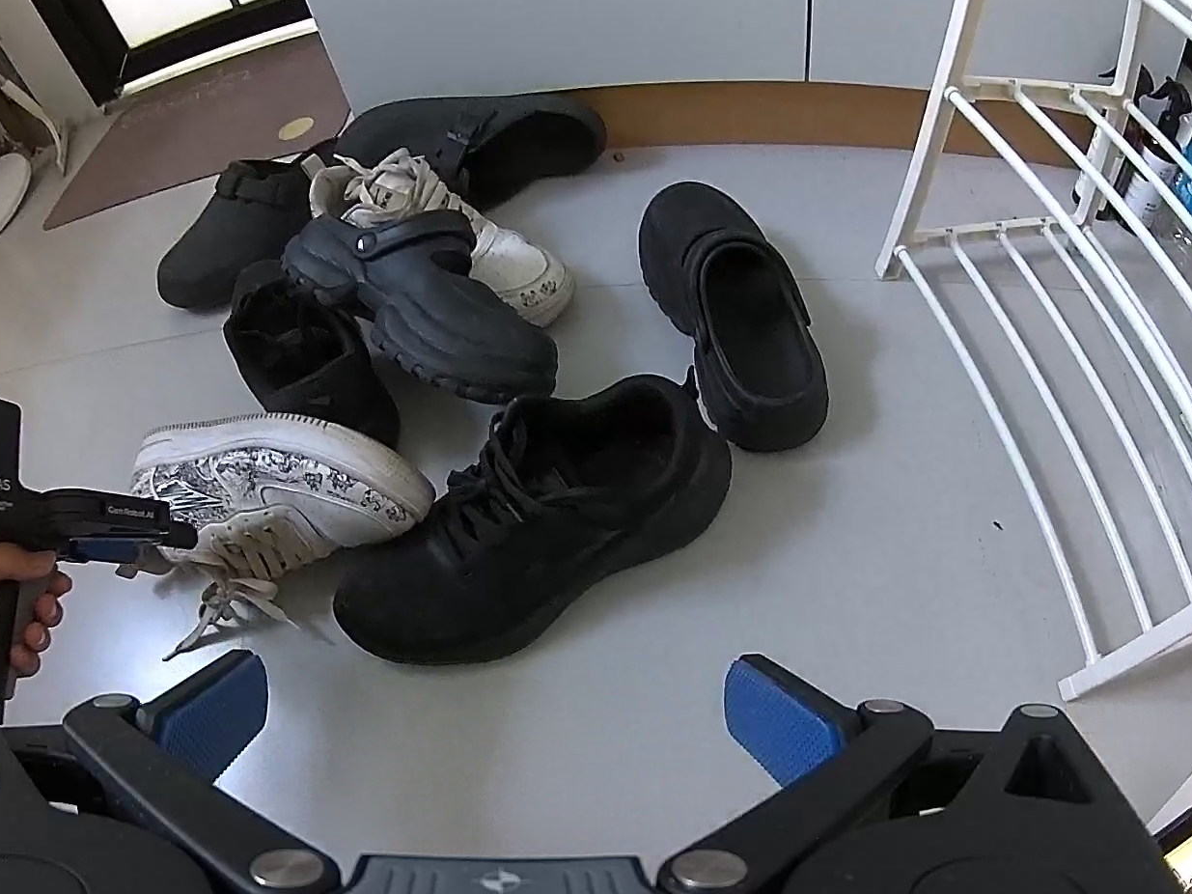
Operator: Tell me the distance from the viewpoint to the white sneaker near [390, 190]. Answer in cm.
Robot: 61.9 centimeters.
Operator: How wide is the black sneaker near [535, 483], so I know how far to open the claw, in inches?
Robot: 4.5 inches.
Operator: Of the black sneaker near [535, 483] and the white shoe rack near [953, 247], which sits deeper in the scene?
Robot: The white shoe rack.
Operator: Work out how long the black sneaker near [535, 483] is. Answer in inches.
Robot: 10.8 inches.
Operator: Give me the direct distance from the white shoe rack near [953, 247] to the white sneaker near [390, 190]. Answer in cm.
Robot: 52.7 centimeters.
